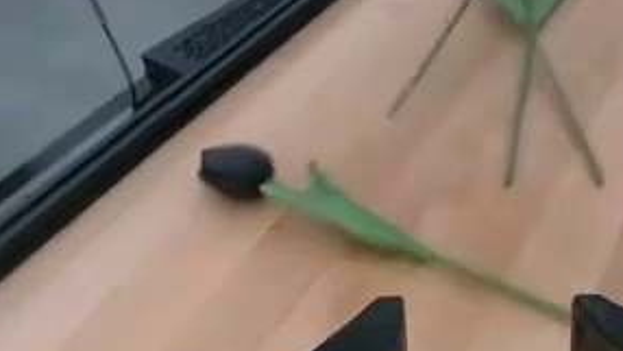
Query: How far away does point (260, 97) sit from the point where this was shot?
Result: Relative to the camera, point (260, 97) sits at a depth of 53.7cm.
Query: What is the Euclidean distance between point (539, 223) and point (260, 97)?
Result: From point (539, 223) to point (260, 97) it is 23.2cm.
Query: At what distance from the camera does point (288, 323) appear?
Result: As far as I can tell, point (288, 323) is 37.7cm from the camera.
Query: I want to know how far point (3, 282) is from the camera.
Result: The camera depth at point (3, 282) is 42.7cm.
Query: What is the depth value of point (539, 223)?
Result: Along the camera's viewing axis, point (539, 223) is 40.7cm out.
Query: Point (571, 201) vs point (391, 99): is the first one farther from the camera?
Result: nope
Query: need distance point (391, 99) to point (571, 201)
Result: Point (391, 99) and point (571, 201) sit about 15.9cm from each other.
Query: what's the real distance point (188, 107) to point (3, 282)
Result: The distance of point (188, 107) from point (3, 282) is about 16.9cm.
